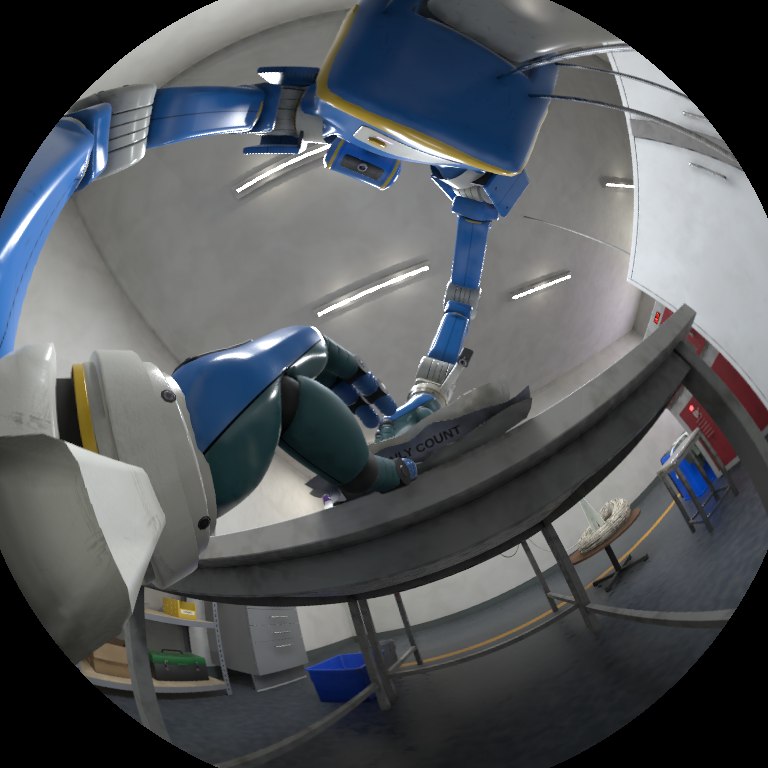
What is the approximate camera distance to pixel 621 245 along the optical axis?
8.310 ft

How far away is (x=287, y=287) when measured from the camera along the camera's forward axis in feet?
6.908

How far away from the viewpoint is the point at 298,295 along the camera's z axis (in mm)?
2188

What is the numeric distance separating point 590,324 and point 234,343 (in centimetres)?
570.4

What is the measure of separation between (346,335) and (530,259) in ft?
8.006

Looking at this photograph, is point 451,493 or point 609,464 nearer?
point 451,493

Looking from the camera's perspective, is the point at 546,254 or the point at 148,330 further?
the point at 546,254

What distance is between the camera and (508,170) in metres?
0.228

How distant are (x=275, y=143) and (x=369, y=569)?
2.340 ft

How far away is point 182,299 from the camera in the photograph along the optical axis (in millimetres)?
1800

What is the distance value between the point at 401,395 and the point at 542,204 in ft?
10.246

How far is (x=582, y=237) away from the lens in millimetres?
2368

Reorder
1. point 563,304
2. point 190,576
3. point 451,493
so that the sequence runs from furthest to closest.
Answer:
point 563,304 > point 190,576 > point 451,493

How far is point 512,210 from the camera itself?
204.0 centimetres

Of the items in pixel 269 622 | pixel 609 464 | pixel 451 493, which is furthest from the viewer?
pixel 269 622

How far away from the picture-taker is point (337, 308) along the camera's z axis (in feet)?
7.668

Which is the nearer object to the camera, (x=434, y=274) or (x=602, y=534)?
(x=602, y=534)

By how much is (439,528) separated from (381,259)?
2.367 m

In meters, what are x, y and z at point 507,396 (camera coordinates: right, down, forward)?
(0.107, 0.011, 0.201)

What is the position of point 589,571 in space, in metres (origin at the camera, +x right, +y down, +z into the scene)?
(1.973, 1.800, 1.348)

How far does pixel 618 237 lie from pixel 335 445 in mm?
5283

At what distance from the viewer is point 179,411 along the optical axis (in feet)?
0.141

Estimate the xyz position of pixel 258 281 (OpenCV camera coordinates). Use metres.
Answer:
(-1.148, -0.938, 1.980)
